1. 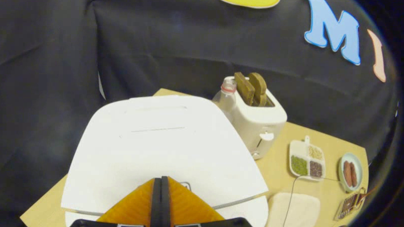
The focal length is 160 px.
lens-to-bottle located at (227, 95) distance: 39 centimetres.
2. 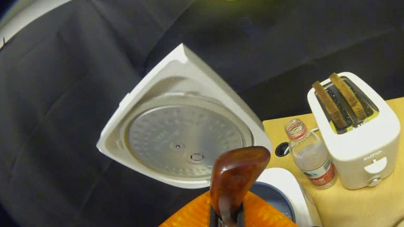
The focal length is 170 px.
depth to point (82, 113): 59 centimetres.
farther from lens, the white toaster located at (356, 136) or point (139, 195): Point (139, 195).
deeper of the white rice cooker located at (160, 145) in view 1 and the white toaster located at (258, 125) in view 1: The white toaster.
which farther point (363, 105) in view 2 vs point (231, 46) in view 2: Point (231, 46) in view 2.
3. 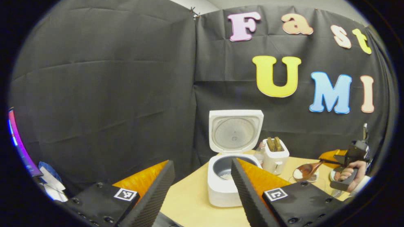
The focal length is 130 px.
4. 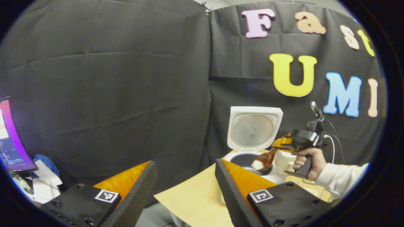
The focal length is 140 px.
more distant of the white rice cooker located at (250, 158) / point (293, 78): Point (293, 78).
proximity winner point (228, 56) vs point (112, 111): Point (112, 111).
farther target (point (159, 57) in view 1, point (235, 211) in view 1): Point (159, 57) in view 1.
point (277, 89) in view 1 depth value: 66 centimetres.
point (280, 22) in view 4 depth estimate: 71 centimetres.
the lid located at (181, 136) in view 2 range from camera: 21 centimetres.
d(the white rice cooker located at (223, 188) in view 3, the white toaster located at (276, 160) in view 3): 38 centimetres.
